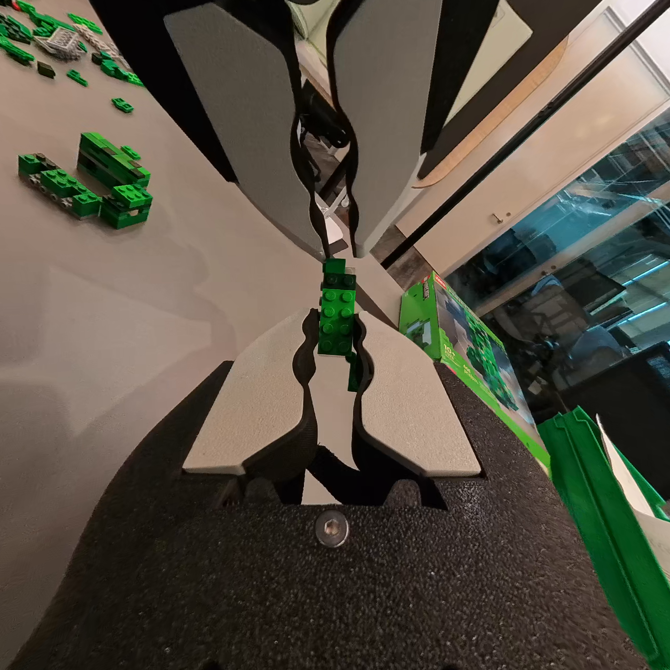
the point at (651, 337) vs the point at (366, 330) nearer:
the point at (366, 330)
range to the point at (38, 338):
16.3 cm
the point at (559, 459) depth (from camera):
37.9 cm
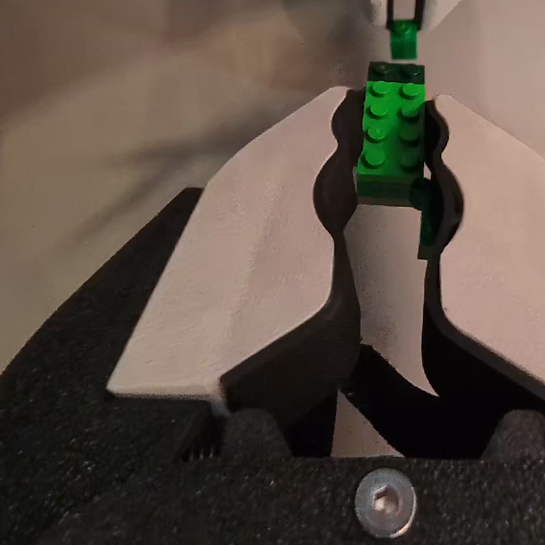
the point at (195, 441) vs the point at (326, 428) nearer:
the point at (195, 441)
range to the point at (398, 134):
12.2 cm
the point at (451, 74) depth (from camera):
16.3 cm
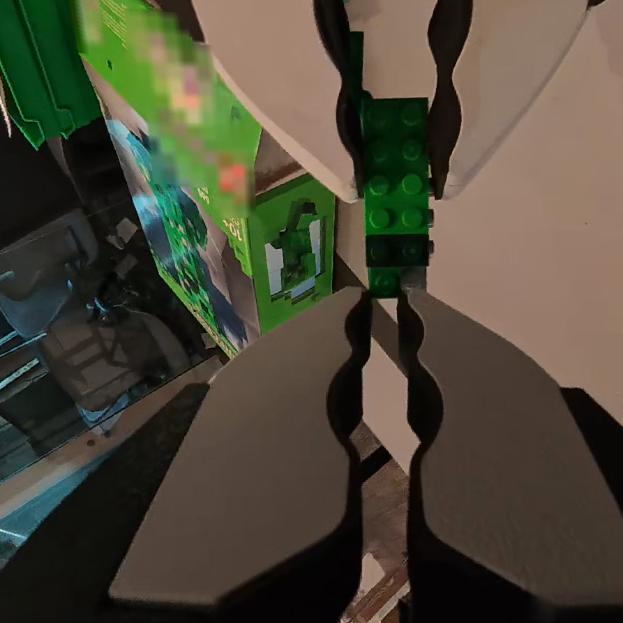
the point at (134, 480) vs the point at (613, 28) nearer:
the point at (134, 480)
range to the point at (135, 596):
6.5 cm
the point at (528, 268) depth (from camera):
28.9 cm
